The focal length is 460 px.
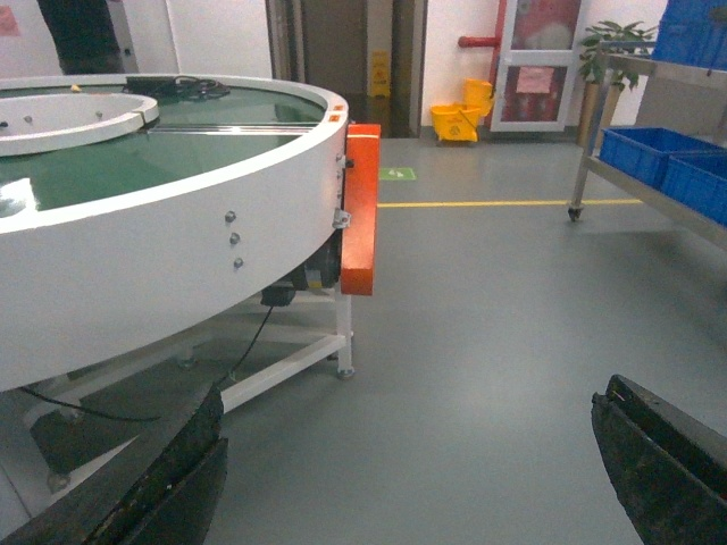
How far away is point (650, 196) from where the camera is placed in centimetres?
204.7

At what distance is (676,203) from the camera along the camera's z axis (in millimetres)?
1907

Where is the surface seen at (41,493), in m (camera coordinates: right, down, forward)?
(-0.675, 0.424, 0.928)

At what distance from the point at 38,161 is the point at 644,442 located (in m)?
1.213

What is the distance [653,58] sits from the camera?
2.201 m

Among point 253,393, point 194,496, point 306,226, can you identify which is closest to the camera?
point 194,496

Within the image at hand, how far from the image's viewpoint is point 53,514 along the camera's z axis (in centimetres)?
6.6

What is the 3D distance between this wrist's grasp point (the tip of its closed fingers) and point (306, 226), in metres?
0.914

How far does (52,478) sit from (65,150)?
0.735 meters

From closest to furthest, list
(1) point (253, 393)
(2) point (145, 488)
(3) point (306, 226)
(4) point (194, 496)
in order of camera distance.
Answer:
(2) point (145, 488) → (4) point (194, 496) → (3) point (306, 226) → (1) point (253, 393)

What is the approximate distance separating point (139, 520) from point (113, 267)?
69.4 cm

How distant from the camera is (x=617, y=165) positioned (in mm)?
2317

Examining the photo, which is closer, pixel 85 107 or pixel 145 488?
pixel 145 488

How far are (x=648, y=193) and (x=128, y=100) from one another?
2.098 meters

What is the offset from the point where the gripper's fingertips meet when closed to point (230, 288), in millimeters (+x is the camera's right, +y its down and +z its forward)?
(-271, -14, 734)

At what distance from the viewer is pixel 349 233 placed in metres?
1.163

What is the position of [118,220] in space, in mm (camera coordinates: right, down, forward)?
(-365, -91, 652)

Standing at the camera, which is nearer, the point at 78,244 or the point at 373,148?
the point at 78,244

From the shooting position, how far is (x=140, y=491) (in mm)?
72

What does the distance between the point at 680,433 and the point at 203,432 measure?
10.0cm

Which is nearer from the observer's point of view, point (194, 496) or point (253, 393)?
point (194, 496)

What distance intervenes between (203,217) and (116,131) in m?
0.599

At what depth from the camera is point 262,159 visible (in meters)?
0.860

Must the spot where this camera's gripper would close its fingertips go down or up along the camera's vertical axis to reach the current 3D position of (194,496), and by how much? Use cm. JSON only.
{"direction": "down", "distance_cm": 2.9}

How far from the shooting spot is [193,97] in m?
1.667

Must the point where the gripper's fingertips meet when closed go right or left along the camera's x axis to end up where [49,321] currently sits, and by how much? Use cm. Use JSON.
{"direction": "left", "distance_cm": 46.8}

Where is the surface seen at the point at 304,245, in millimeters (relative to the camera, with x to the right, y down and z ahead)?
(-151, -84, 1003)
